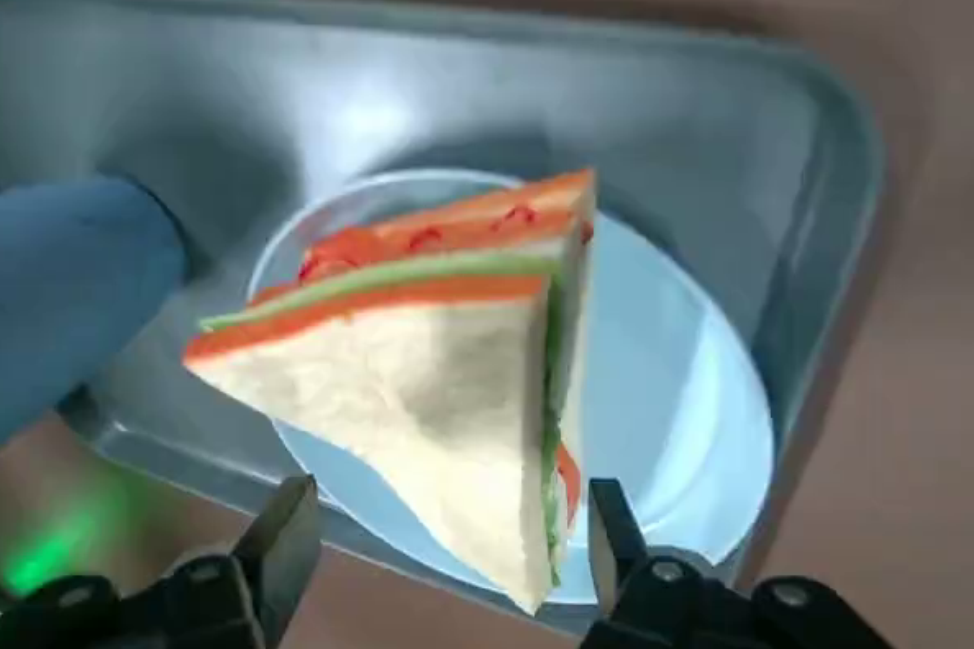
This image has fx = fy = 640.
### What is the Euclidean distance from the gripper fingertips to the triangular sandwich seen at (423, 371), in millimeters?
34 mm from the fingertips.

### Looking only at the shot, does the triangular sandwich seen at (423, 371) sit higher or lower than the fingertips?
The triangular sandwich seen at (423, 371) is higher in the shot.

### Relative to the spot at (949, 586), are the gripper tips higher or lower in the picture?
The gripper tips are higher in the picture.

